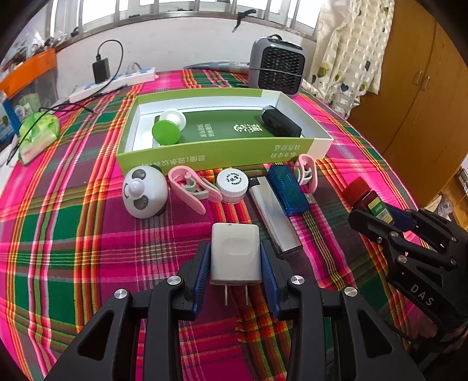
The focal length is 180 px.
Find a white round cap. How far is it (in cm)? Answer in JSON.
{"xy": [231, 180], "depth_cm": 14.9}
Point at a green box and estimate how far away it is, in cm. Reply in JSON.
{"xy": [251, 155], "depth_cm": 17.5}
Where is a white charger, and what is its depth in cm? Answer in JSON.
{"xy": [236, 258], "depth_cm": 10.6}
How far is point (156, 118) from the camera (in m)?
0.23
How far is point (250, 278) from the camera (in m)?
0.10
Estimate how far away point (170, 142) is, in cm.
18.3
